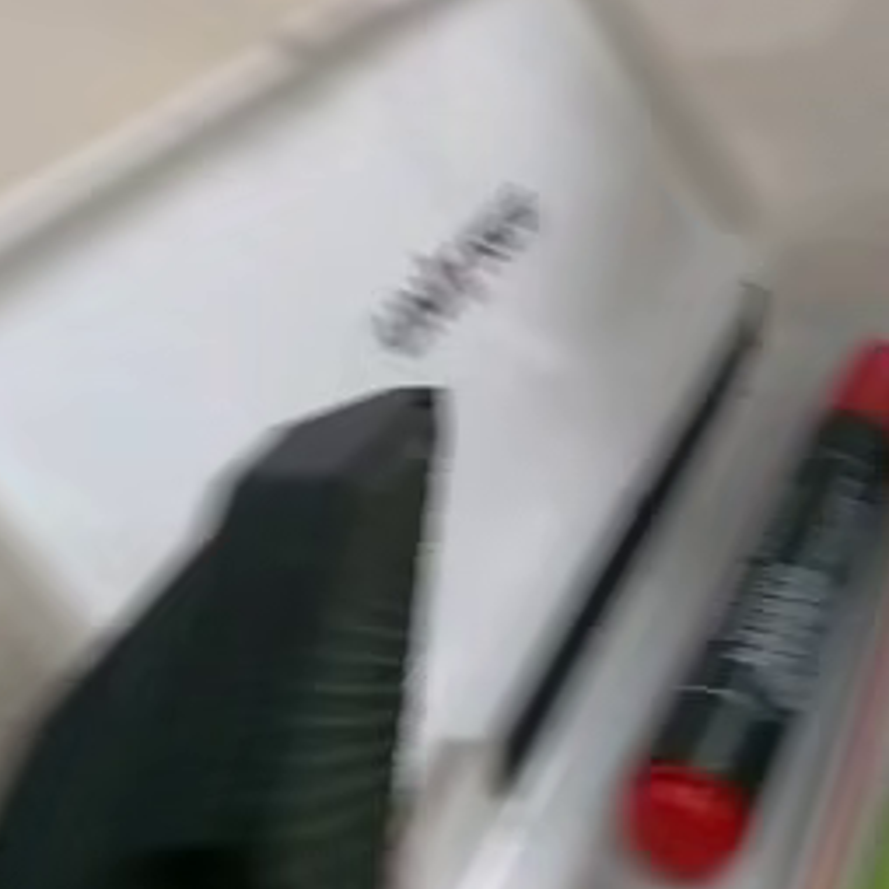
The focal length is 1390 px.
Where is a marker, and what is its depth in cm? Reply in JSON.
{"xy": [726, 729], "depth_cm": 18.5}
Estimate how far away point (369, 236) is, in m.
0.22
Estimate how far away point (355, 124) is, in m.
0.22
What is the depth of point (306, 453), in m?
0.09
